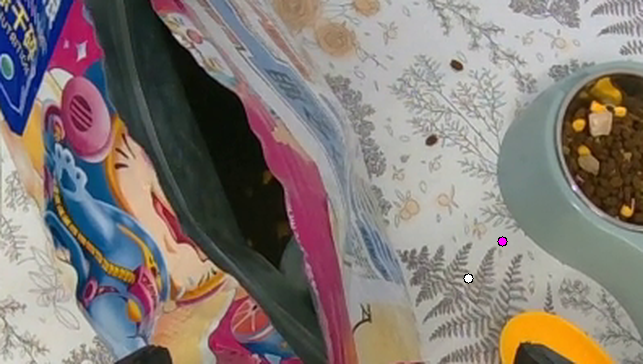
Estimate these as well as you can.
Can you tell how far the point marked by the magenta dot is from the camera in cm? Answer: 50.0 cm
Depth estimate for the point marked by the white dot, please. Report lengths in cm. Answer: 48.8 cm
